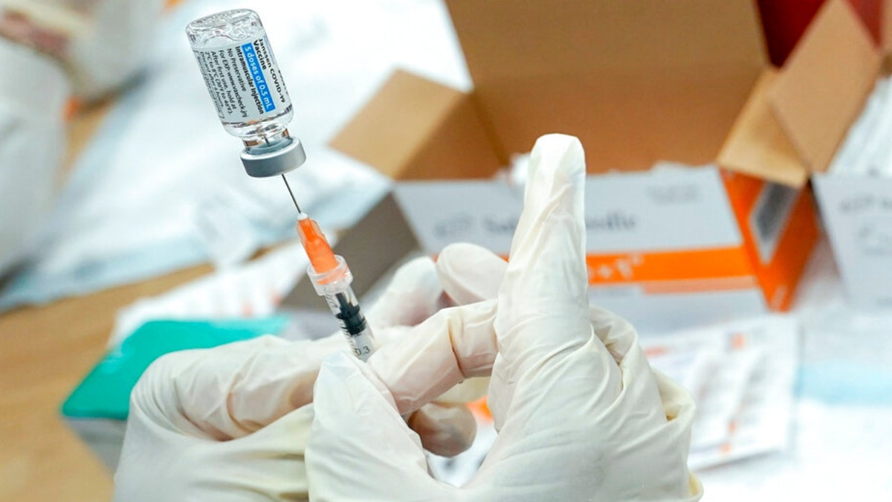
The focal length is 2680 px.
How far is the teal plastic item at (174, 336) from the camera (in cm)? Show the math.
Endpoints: (84, 418), (269, 316)
Physical size ≈ 5.5 cm
Apparent size = √((269 − 84)² + (418 − 316)²) = 211 px
Depth = focal length × physical size / apparent size = 2680 × 5.5 / 211 = 69.9 cm
